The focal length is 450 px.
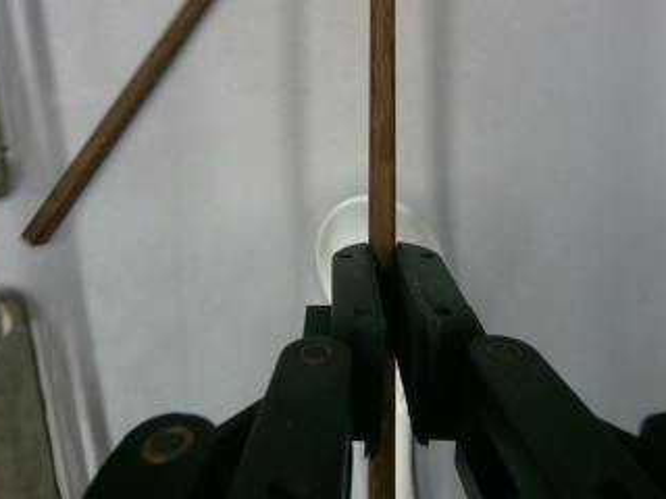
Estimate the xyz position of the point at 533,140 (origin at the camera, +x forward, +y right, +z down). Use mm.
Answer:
(152, 69, -37)

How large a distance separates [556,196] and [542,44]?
0.169 feet

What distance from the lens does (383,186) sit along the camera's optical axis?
88 millimetres

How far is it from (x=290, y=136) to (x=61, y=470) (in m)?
0.16

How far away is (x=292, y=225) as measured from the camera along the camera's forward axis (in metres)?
0.17

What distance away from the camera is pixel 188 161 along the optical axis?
6.63 inches

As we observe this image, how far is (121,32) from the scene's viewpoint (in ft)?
0.55

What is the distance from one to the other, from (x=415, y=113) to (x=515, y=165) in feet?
0.13

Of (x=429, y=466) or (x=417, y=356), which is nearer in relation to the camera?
(x=417, y=356)

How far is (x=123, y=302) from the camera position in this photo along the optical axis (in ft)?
0.58

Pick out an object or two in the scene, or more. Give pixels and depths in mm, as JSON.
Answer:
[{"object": "thin brown wooden chopstick", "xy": [381, 146], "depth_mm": 87}, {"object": "white spoon", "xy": [348, 225], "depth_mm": 163}]

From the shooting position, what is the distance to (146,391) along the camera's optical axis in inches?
6.98

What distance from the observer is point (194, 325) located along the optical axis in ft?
0.57

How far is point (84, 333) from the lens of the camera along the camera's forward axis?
179 mm

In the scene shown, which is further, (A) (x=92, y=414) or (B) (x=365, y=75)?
(A) (x=92, y=414)

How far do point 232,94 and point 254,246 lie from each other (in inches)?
2.19

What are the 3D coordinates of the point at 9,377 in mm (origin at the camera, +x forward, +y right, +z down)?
(165, -117, 46)
